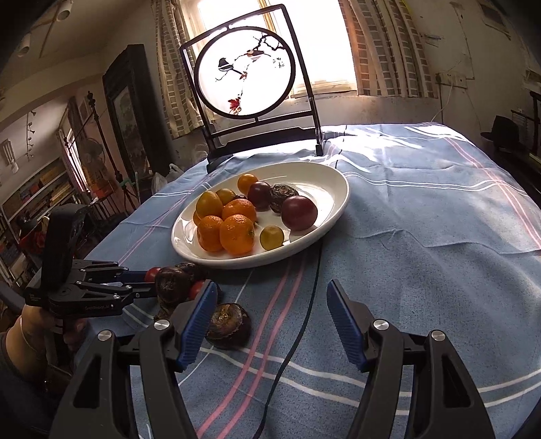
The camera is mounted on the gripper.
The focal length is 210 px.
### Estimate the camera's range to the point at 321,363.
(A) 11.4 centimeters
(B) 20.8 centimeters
A

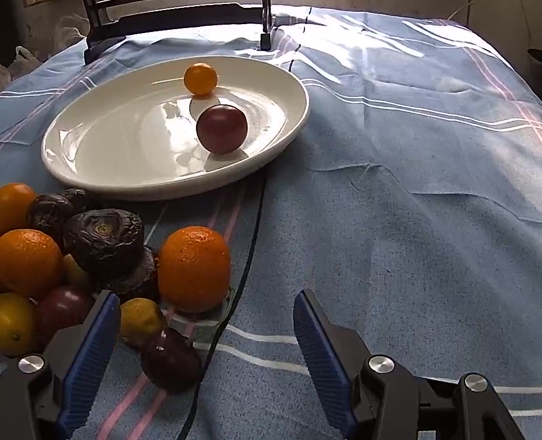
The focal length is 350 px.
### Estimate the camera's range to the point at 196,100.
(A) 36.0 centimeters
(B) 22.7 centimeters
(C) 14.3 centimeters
A

